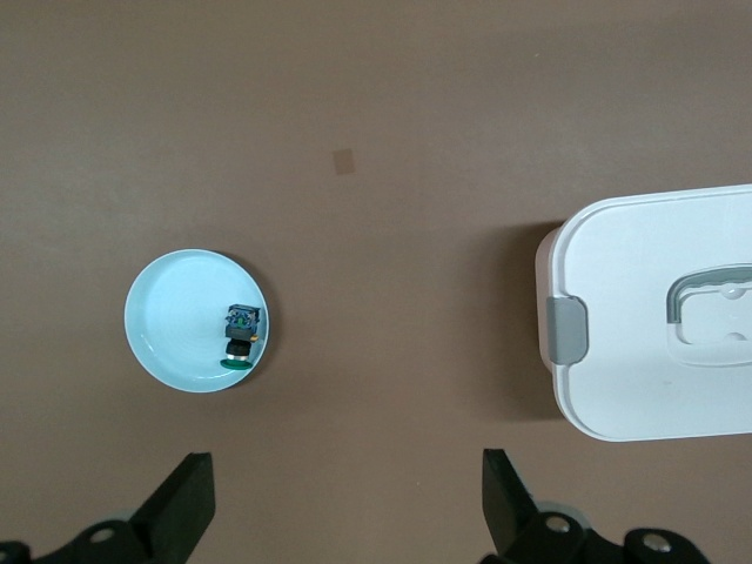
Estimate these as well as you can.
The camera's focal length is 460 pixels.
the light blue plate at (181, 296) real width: 184 mm
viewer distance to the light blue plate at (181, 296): 587 mm
